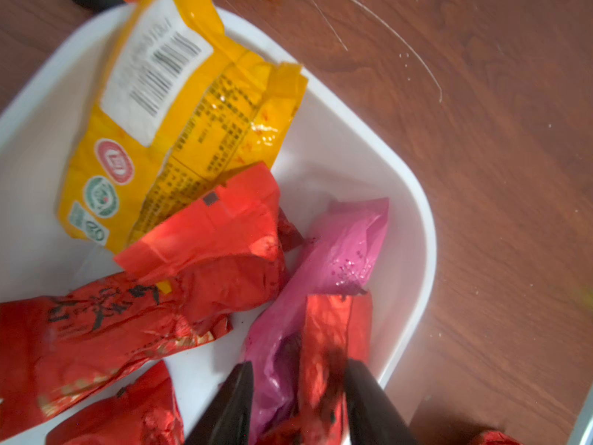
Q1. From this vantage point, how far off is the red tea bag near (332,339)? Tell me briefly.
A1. The red tea bag near (332,339) has a depth from the camera of 0.090 m.

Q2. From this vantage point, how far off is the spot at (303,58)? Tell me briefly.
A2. The spot at (303,58) has a depth from the camera of 0.166 m.

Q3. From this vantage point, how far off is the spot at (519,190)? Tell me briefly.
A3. The spot at (519,190) has a depth from the camera of 0.201 m.

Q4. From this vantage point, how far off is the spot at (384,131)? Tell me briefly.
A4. The spot at (384,131) has a depth from the camera of 0.177 m.

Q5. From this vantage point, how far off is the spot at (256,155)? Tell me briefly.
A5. The spot at (256,155) has a depth from the camera of 0.097 m.

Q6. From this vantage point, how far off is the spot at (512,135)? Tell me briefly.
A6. The spot at (512,135) has a depth from the camera of 0.199 m.

